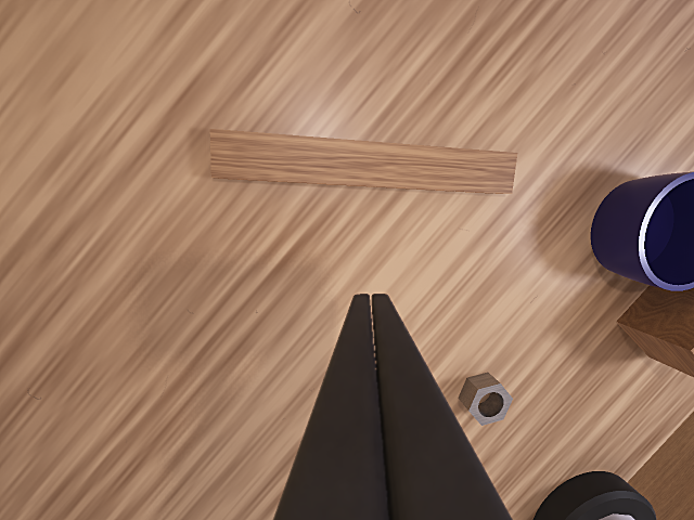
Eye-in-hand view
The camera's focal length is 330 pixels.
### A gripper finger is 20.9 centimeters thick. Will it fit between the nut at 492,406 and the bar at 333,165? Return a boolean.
False

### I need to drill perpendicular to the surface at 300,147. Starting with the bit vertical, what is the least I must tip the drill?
0 deg

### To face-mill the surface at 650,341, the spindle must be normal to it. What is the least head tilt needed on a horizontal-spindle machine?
0 deg

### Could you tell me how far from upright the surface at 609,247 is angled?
5 deg

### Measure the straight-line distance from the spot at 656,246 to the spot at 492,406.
14.7 centimeters

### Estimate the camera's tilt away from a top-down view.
14 deg

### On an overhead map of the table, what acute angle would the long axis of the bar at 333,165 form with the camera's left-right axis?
3 deg

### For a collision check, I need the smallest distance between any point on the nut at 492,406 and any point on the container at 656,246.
9.8 centimeters

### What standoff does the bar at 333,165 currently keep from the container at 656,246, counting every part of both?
6.2 centimeters

